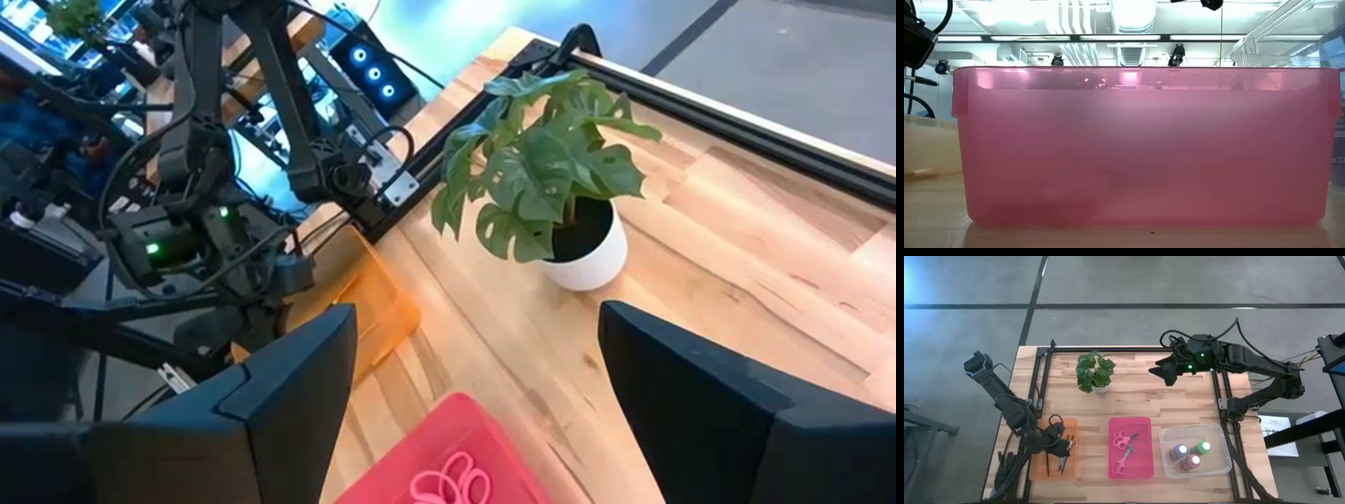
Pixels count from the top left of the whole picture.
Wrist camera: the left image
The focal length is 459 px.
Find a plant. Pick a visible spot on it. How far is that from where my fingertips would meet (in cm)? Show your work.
Where the fingertips would meet: at (489, 326), depth ≈ 10.9 cm
Plant: at (546, 155), depth ≈ 33.7 cm
Forward = object depth - fingertip depth = 33.7 - 10.9 = 22.8 cm
Right of the fingertips ≈ 6.4 cm
Down from the fingertips ≈ -8.8 cm
Distance = √(forward² + right² + down²) = √(22.8² + 6.4² + (-8.8)²) = 25.3 cm
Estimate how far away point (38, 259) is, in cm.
317.4
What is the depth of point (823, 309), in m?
0.381
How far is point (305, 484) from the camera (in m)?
0.075
